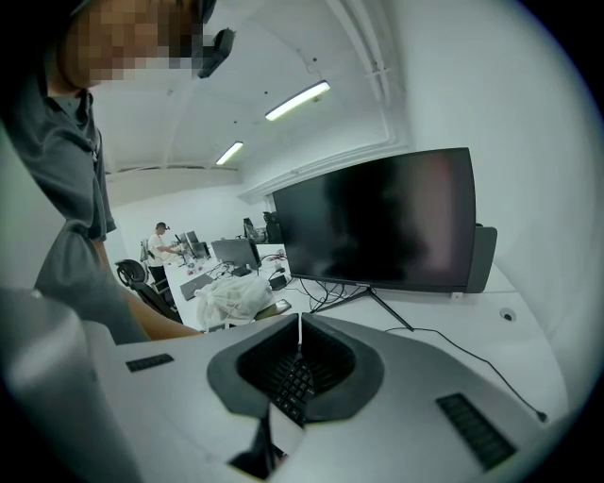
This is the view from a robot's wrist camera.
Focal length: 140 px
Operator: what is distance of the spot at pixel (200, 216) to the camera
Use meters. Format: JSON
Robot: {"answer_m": 3.359}
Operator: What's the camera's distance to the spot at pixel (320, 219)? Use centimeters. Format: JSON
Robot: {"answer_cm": 44.8}
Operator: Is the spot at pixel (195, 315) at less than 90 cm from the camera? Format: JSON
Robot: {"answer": true}
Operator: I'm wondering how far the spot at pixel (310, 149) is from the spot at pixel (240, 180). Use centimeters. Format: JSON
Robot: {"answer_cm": 262.4}
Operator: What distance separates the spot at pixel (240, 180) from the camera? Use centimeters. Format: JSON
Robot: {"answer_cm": 424.2}
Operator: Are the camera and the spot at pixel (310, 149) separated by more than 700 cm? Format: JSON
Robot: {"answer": false}
